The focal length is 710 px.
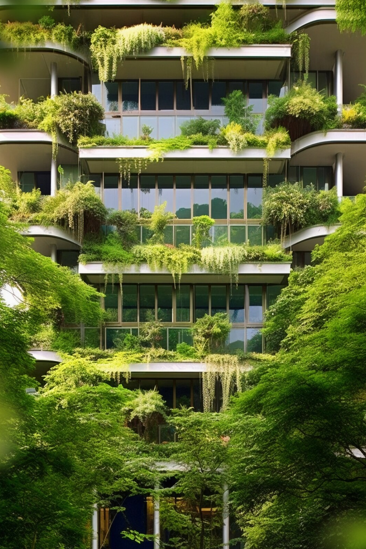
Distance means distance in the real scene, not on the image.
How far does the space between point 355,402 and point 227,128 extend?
672 inches

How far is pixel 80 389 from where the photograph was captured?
18250 millimetres

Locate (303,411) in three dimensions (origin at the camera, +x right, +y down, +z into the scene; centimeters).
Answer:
(240, 273, 1412)

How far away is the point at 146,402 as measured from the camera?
2443 centimetres

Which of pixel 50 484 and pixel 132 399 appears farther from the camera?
pixel 132 399

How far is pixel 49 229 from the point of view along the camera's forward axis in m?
27.9

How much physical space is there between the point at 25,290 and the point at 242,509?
7.34 meters

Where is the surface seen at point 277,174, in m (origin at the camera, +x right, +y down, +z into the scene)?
(4.06, -4.31, 30.56)

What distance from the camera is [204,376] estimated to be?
2628 centimetres

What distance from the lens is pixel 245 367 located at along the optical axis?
2594cm

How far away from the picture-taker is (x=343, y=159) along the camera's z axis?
30.7 metres

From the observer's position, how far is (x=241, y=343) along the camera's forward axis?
91.8 ft

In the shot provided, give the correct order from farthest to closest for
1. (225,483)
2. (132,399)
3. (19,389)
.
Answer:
(132,399), (225,483), (19,389)

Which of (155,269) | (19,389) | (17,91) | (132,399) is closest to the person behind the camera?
(19,389)

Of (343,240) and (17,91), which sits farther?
(17,91)

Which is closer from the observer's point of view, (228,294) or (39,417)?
(39,417)

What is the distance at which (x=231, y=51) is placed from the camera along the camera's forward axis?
95.7ft

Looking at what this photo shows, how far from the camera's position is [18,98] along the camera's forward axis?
3325 centimetres

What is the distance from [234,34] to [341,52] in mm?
4980

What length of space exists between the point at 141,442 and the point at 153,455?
0.66 m

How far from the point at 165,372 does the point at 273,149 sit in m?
9.86

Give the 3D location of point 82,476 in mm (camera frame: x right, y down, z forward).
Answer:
(-2424, 4872, 17076)

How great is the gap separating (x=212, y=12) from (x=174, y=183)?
7.38m
